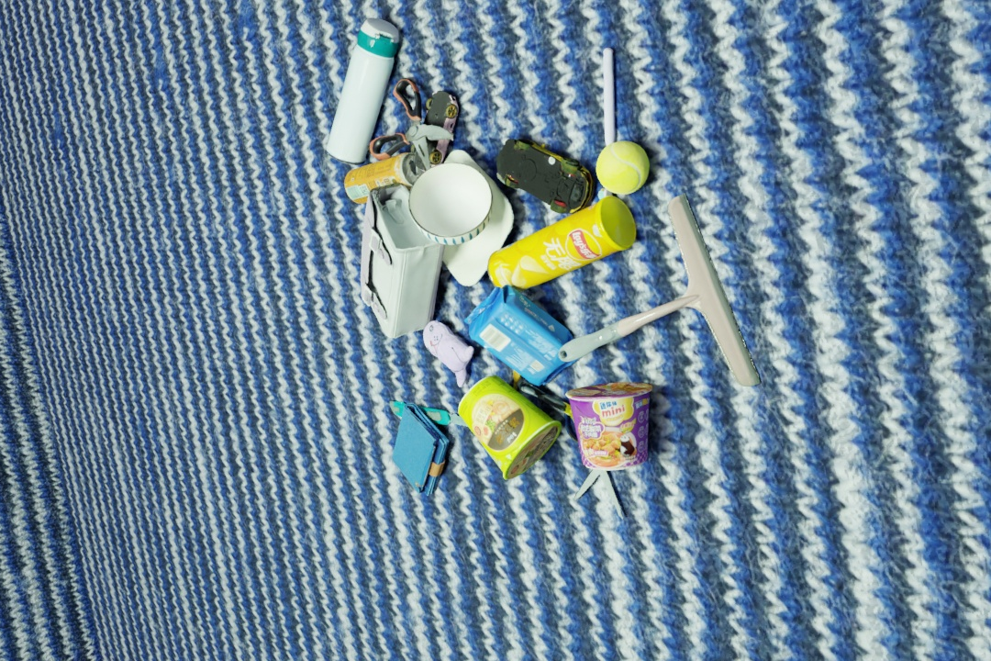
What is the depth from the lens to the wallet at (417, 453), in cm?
140.9
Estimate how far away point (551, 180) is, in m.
1.117
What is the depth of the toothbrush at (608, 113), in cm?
107.4
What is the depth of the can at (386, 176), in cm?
133.9
